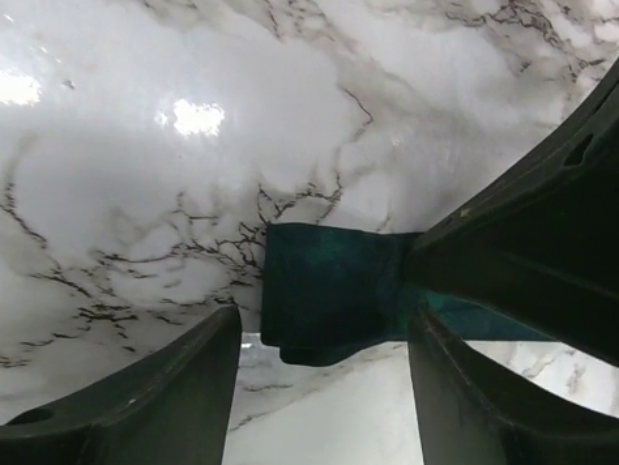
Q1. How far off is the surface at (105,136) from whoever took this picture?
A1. 13.7 cm

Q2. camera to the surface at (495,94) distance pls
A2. 20.5 cm

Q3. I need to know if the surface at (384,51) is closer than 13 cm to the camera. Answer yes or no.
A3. no

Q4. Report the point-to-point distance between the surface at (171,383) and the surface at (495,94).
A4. 17.2 cm

